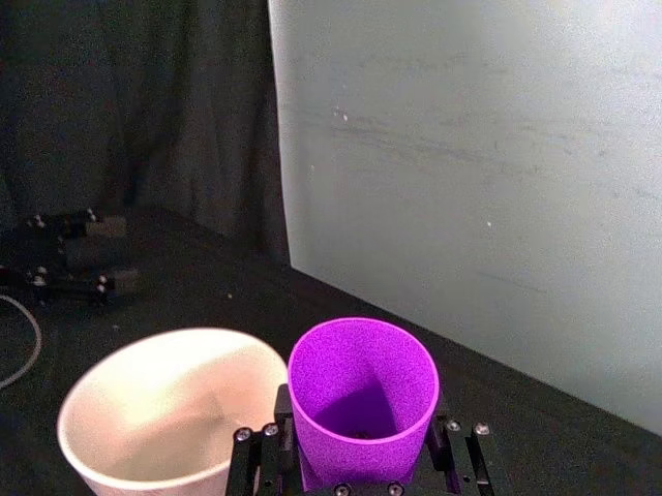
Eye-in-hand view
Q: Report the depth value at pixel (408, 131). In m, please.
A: 0.747
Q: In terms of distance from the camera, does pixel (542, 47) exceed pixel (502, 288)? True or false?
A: false
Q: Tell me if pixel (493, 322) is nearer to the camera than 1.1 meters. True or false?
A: true
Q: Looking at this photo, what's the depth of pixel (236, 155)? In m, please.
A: 0.918
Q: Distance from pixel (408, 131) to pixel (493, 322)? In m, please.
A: 0.384
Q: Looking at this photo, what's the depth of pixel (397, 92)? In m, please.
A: 0.739
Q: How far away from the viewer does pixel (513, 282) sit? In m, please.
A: 0.694
